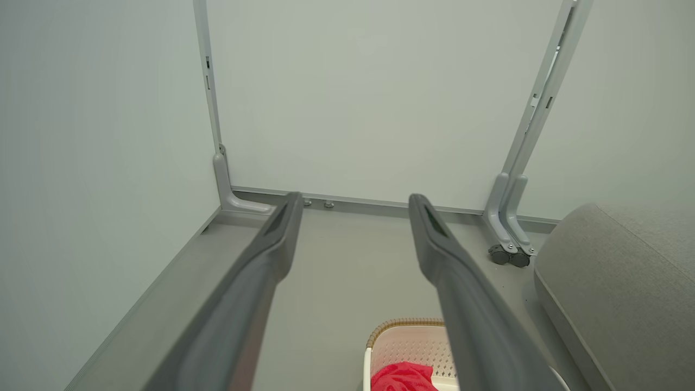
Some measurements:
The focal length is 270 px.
Operator: Let me know the depth of the basket seen at [404, 342]. Answer in metres. Roughly is fine.
Robot: 0.49m.
Operator: Estimate how far from the lens point [336, 36] is. Answer in metres. Roughly is fine.
Robot: 0.72m.
Operator: how far point [175, 72] from the basket seen at [404, 342]
Answer in metres. Roughly is fine.
Robot: 0.72m.
Operator: Not the pixel distance, the real one: how far is point [550, 58] from point [587, 213]? Answer in metres. Roughly is fine.
Robot: 0.46m.
Operator: Point [632, 152] — depth? Answer in metres. Roughly is fine.
Robot: 0.84m.
Operator: In terms of distance to the camera, which is greater: point [466, 133] or point [175, 72]?
Robot: Point [466, 133].
Operator: Need the closer of point [550, 58] and point [587, 213] to the camera.
Robot: Point [587, 213].
